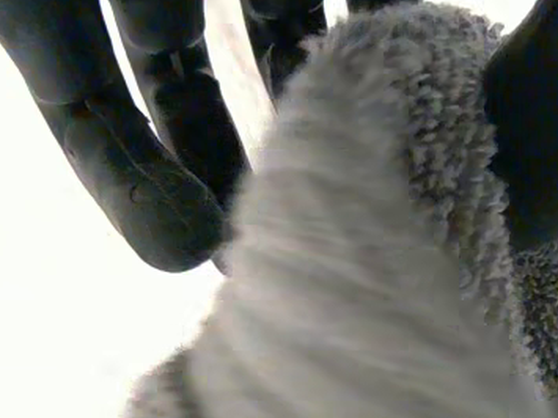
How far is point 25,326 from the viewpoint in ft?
1.881

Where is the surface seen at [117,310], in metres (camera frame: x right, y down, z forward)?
(-0.149, 0.096, 0.593)

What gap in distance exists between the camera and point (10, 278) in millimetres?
574

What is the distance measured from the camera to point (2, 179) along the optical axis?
1.905 ft

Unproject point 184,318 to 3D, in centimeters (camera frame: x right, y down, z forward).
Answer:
(-9.0, 10.7, 60.7)

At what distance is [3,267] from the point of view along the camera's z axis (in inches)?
22.59

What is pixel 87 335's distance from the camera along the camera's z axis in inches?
23.02

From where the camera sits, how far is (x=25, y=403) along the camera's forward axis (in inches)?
22.30

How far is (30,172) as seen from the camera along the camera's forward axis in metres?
0.587

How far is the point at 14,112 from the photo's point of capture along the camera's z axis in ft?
1.930

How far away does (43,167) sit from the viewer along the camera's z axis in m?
0.590
